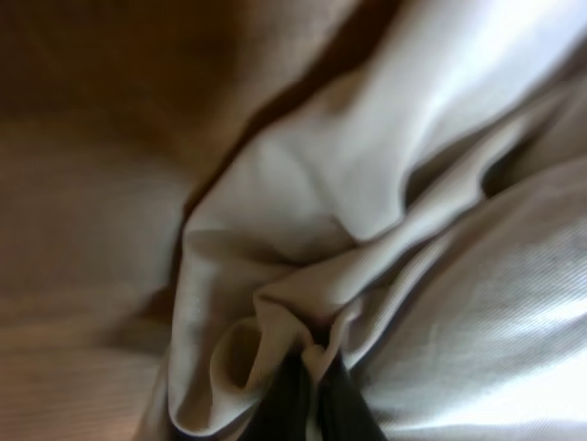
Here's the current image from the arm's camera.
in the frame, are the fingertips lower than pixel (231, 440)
No.
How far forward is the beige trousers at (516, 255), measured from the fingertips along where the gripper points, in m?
0.016 m.
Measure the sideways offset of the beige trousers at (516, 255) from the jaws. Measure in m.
Right by 0.050 m.
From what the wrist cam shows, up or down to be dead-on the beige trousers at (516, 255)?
Up.
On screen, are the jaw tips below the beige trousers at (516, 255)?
Yes.
